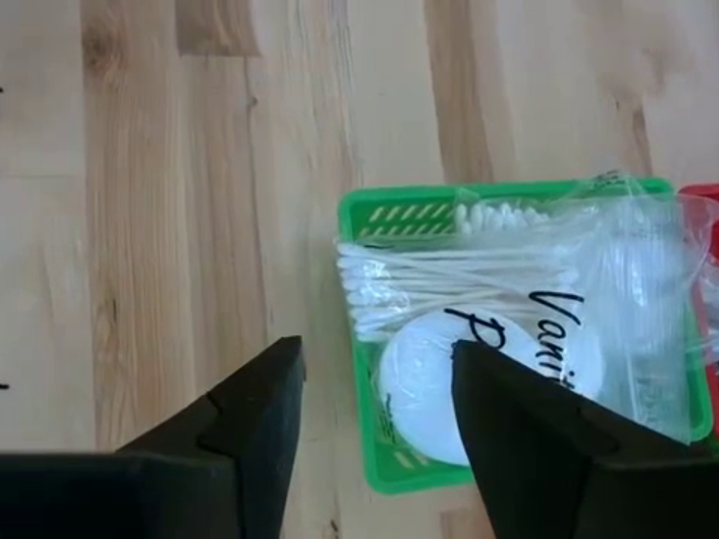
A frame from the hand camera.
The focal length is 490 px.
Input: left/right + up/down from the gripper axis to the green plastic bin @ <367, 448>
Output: 0.2 centimetres to the right, 6.6 centimetres down
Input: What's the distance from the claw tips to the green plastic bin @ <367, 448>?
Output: Approx. 8.1 centimetres
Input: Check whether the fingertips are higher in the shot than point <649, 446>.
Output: Yes
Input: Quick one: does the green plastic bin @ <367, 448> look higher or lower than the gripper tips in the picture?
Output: Lower
